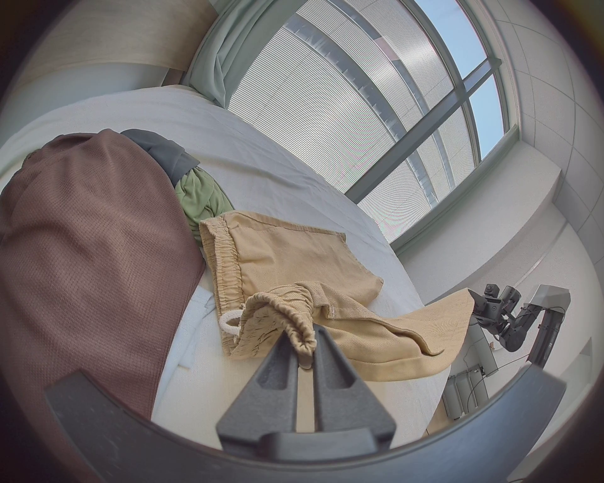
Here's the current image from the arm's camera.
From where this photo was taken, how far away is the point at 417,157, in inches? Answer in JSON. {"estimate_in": 47.6}
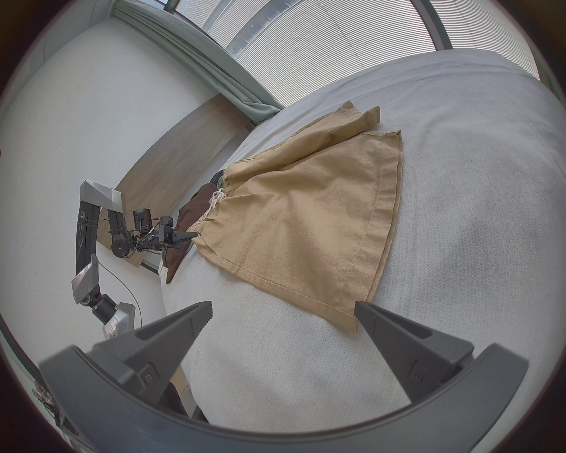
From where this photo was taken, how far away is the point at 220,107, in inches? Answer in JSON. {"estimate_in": 41.8}
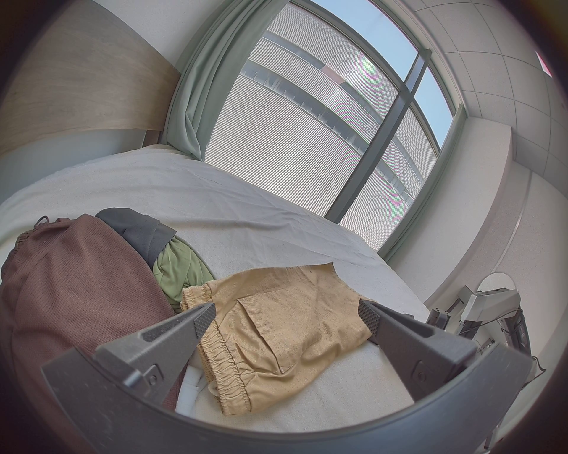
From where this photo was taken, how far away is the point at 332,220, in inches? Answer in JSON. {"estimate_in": 58.0}
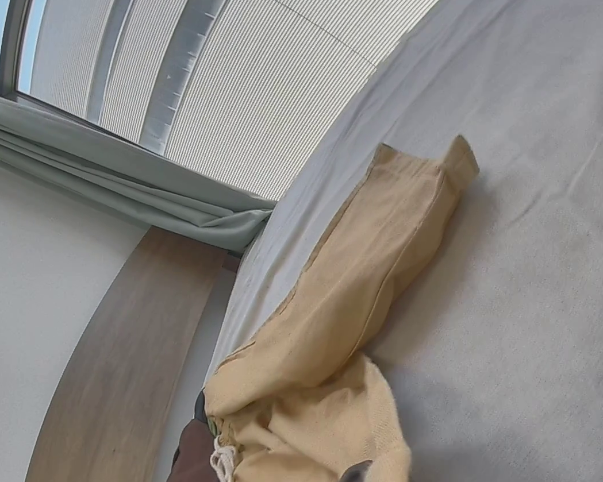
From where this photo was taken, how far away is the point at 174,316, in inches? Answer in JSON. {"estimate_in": 46.1}
